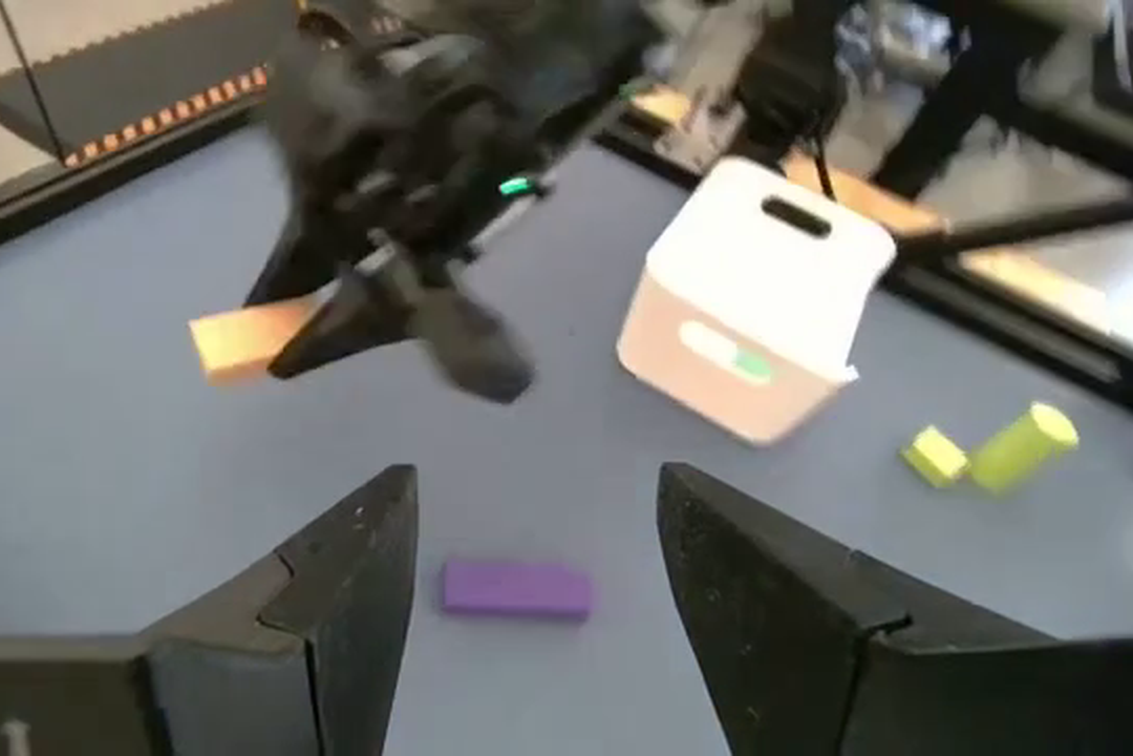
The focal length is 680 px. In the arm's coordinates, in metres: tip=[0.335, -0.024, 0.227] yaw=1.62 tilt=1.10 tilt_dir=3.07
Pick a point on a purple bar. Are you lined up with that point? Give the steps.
Purple bar: pixel (502, 589)
Spot straight below the gripper: below the picture
Gap right in the picture ≈ 0.055 m
Gap up in the picture ≈ 0.091 m
Picture right, in the arm's axes = (cos(yaw), sin(yaw)) = (cos(1.62), sin(1.62)) = (-0.049, 0.999)
Picture up, in the arm's axes = (-sin(yaw), cos(yaw)) = (-0.999, -0.049)
Move = gap right × picture right + gap up × picture up = 0.055 × (-0.049, 0.999) + 0.091 × (-0.999, -0.049) = (-0.094, 0.050) m
New position = tip + move = (0.335, -0.024) + (-0.094, 0.050) = (0.241, 0.026) m
Distance to move = √((-0.094)² + 0.050²) = 0.106 m
Lined up (within 0.02 m)? 0.106 ≥ 0.02, so no
